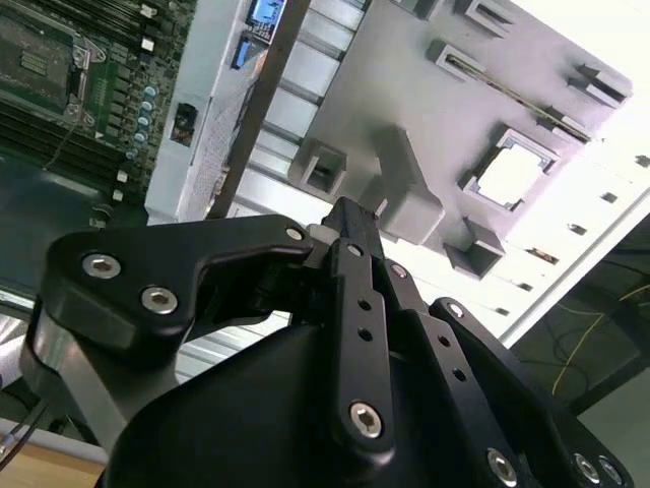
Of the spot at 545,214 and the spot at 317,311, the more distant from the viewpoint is the spot at 545,214.
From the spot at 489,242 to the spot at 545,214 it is 7.6 cm.
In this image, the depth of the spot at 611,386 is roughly 169.9 cm.
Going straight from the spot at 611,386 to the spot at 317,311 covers 210.6 cm.
